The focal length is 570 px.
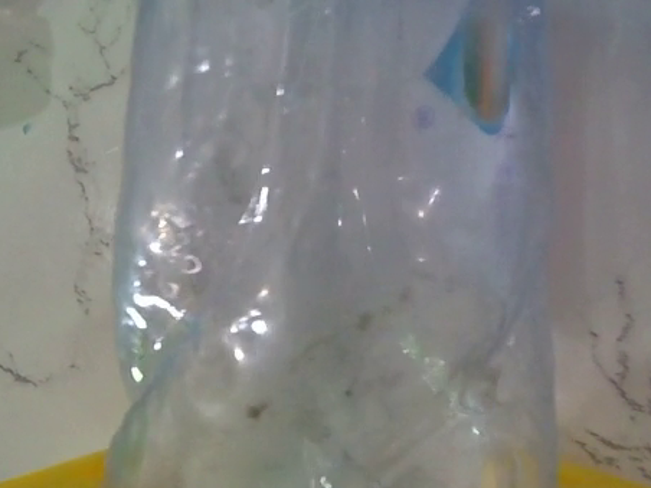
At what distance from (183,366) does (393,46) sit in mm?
67

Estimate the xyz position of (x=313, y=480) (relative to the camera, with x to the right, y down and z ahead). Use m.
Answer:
(-0.001, 0.027, 0.064)

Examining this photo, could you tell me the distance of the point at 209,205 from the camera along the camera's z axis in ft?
0.335

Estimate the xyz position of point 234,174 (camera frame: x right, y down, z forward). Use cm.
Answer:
(-1.7, -1.3, 10.3)

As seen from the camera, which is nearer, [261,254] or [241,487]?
[241,487]

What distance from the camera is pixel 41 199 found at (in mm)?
122

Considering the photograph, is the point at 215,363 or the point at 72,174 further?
the point at 72,174

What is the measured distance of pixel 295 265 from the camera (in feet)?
0.300

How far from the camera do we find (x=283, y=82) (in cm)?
10.6

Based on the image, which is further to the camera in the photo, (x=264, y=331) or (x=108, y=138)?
(x=108, y=138)

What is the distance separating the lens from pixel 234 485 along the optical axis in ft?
0.210

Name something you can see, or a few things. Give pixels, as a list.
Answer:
- clear bottle [334, 265]

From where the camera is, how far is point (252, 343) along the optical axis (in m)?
0.079

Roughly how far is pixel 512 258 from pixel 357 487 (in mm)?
49

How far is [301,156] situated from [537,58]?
4.5cm

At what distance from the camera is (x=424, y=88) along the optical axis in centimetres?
10.1

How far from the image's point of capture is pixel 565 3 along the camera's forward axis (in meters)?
0.102

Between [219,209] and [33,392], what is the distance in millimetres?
58
